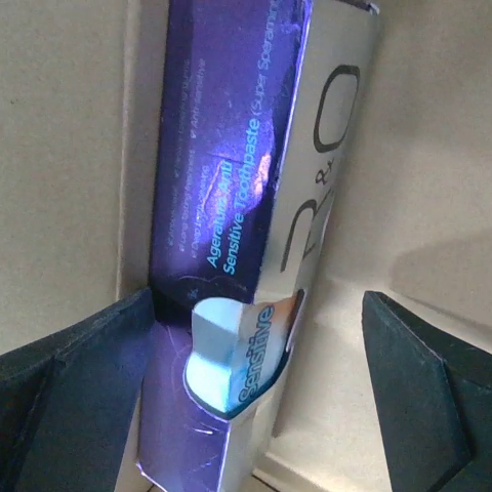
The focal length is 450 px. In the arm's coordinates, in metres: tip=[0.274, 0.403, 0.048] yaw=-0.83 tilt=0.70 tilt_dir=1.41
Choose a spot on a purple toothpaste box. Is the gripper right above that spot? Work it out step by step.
Purple toothpaste box: at (267, 56)
Where the gripper would land: (259, 299)
Gap right in the picture ≈ 0.012 m
Gap up in the picture ≈ 0.074 m
Picture right, in the arm's axes = (cos(yaw), sin(yaw)) = (cos(-0.83), sin(-0.83)) = (0.675, -0.738)
Picture up, in the arm's axes = (-sin(yaw), cos(yaw)) = (0.738, 0.675)
Move = gap right × picture right + gap up × picture up = 0.012 × (0.675, -0.738) + 0.074 × (0.738, 0.675) = (0.063, 0.041) m
New position = tip + move = (0.274, 0.403) + (0.063, 0.041) = (0.337, 0.444) m
Distance to move = √(0.063² + 0.041²) = 0.075 m
Lined up (within 0.02 m)? 0.075 ≥ 0.02, so no
